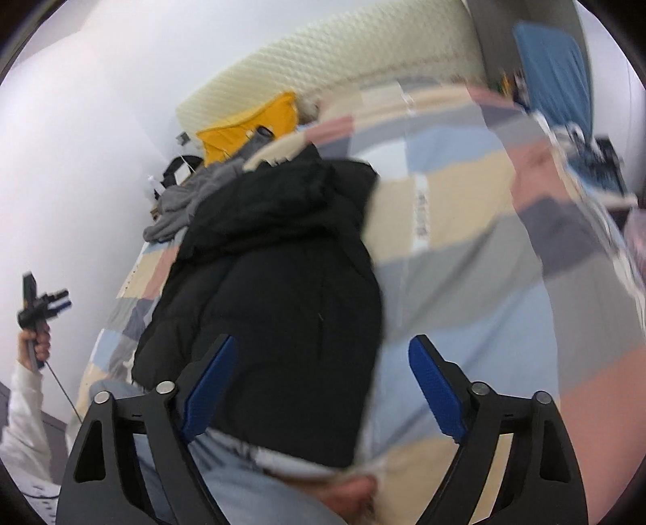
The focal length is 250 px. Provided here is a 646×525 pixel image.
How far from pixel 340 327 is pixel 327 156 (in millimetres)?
590

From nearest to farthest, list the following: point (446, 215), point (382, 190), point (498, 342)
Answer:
point (498, 342) → point (446, 215) → point (382, 190)

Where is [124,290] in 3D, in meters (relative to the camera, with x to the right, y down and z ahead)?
(-0.877, 0.090, 0.860)

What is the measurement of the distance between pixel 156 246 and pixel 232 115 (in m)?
0.838

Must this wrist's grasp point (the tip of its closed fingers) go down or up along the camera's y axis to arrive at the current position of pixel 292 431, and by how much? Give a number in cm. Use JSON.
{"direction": "down", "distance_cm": 14.4}

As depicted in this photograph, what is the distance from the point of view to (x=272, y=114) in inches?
39.43

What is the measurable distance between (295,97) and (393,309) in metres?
1.135

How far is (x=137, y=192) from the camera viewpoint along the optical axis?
1385 millimetres

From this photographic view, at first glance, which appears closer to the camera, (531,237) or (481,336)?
(481,336)

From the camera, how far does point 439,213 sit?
0.398 metres

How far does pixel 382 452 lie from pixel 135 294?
0.989 metres

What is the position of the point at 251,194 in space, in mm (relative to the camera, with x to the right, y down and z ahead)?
(-138, -151, 468)

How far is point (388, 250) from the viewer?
39.9cm

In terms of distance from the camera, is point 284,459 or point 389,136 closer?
point 284,459

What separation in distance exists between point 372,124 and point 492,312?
0.697 m

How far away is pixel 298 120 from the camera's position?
113.7 centimetres

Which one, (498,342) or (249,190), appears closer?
(498,342)

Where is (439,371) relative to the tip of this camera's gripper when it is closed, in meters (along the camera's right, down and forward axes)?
(0.045, 0.003, -0.046)

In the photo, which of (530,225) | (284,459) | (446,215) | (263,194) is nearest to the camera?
(284,459)

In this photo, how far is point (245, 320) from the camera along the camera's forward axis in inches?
13.71

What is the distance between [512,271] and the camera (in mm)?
266

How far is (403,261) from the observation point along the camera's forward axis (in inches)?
14.53

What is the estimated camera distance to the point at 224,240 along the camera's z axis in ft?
1.601

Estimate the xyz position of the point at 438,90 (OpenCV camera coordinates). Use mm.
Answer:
(424, -642, 640)

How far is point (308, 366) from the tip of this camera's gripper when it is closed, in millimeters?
179

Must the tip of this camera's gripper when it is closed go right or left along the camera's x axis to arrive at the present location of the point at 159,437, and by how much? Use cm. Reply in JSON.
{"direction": "left", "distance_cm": 5.1}

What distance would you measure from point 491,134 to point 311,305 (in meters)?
0.606
